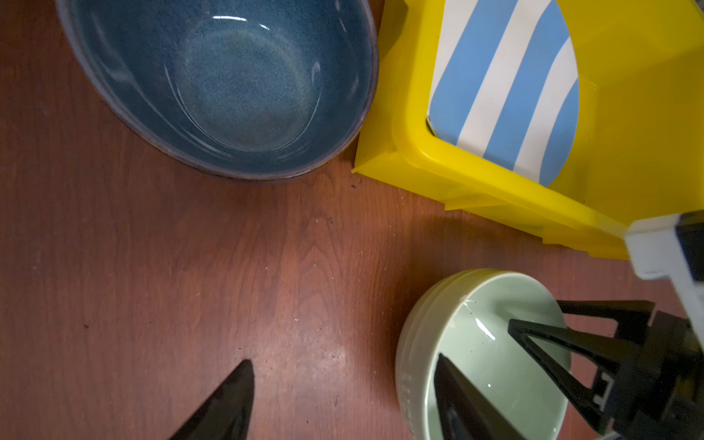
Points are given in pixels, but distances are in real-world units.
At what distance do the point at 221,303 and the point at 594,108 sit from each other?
51.4 cm

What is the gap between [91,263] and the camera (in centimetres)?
14.8

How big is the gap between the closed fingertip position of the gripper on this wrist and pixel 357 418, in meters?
0.157

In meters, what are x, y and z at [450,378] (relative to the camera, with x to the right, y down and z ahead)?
(0.034, 0.045, 0.081)

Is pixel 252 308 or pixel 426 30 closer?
pixel 426 30

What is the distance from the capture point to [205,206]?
171 millimetres

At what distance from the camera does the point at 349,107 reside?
0.151 metres

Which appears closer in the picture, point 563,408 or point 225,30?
point 225,30

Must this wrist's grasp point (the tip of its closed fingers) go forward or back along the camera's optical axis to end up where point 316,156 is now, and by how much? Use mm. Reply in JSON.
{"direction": "forward", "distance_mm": 43}

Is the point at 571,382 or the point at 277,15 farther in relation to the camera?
the point at 571,382

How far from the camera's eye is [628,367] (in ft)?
0.500

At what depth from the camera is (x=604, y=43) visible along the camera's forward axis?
28.8 centimetres

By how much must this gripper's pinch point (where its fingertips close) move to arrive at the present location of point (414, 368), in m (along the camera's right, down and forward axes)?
(0.048, 0.039, 0.077)

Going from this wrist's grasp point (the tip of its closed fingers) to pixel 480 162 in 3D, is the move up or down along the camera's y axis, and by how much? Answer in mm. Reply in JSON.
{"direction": "up", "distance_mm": 85}

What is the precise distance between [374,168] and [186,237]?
0.138 metres

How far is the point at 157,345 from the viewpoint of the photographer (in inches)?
6.32

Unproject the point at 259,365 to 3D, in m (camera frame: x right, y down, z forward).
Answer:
(-0.064, 0.094, 0.184)

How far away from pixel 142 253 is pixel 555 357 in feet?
1.068

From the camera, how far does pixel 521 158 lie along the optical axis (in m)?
0.222

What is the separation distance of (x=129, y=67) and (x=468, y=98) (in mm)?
221

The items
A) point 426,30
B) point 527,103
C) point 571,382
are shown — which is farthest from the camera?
point 527,103

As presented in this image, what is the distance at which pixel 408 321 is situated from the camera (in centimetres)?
19.7

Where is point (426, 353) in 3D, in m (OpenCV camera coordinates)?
(0.054, 0.078, 0.166)

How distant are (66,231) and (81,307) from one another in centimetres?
4.3

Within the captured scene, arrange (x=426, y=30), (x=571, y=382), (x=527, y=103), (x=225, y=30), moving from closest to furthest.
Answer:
(x=426, y=30) → (x=225, y=30) → (x=571, y=382) → (x=527, y=103)

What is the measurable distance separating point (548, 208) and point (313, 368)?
0.198 m

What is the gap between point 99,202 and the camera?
0.492ft
